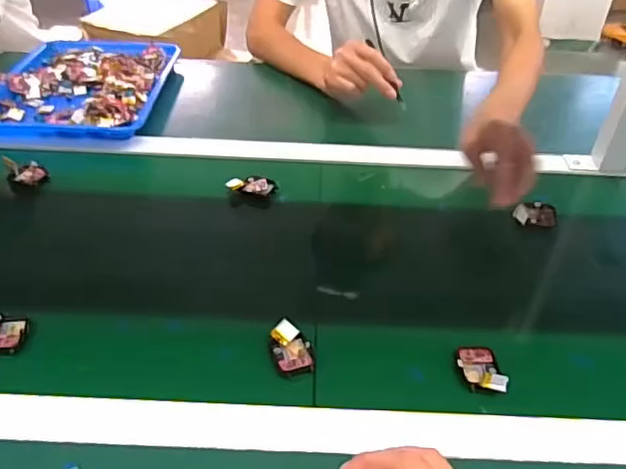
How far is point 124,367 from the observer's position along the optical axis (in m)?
0.528

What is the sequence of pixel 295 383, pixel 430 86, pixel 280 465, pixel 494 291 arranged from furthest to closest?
pixel 430 86, pixel 494 291, pixel 295 383, pixel 280 465

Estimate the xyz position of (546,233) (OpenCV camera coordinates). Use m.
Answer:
(0.291, -0.001, 0.698)

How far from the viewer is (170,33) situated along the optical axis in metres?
2.149

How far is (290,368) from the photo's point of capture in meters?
0.510

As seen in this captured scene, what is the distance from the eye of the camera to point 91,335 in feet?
1.764

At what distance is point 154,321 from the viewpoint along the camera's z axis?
56.7cm

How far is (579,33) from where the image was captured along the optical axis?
94.26 inches

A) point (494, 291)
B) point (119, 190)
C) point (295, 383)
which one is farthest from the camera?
point (494, 291)

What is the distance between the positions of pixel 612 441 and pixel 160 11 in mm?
2486

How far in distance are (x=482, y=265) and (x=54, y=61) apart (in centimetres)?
76.3

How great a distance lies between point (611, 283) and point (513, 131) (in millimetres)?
334

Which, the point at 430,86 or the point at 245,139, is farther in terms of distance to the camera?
the point at 430,86

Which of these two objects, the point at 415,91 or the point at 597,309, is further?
the point at 415,91

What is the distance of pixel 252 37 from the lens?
999mm

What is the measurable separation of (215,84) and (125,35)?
62.40 inches

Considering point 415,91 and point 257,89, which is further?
point 415,91

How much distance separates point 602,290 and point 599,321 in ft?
0.161

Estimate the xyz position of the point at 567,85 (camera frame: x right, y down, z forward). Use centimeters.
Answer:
(97.8, -57.2, 216.7)

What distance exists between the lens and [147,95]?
2.792 feet

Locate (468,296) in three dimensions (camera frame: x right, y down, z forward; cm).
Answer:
(23.5, 9.4, 84.9)

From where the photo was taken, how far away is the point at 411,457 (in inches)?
13.99

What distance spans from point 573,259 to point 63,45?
0.910 metres
